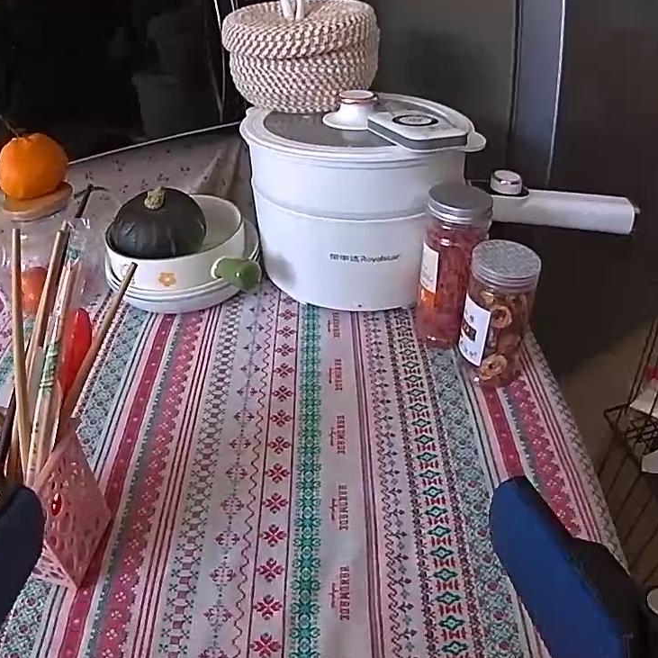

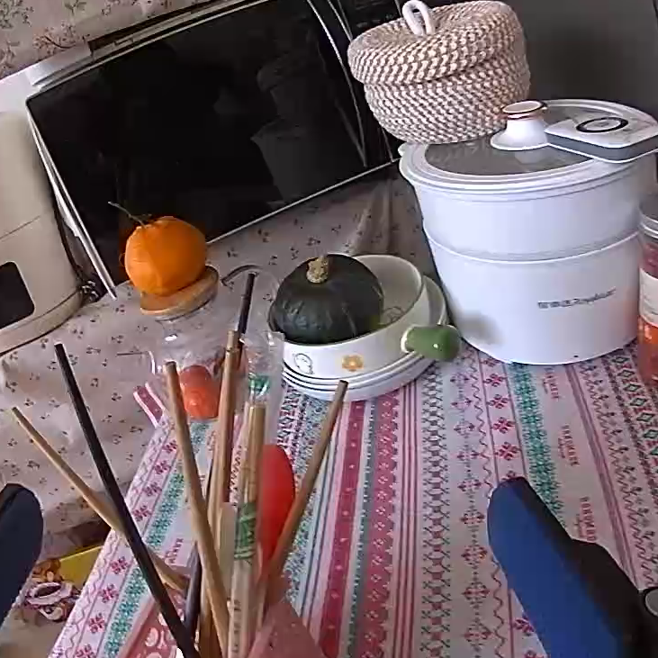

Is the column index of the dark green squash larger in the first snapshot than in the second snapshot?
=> no
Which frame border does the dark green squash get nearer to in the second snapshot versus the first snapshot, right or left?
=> right
